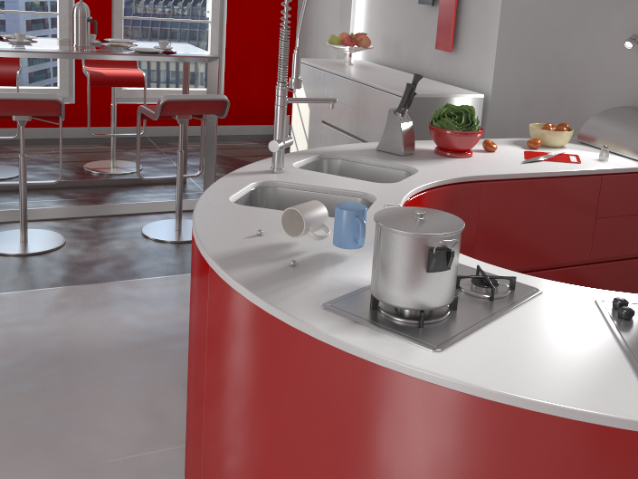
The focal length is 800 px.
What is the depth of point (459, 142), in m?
3.258
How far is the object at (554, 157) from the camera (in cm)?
342.2
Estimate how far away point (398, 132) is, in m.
3.201
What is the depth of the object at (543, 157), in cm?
337.9
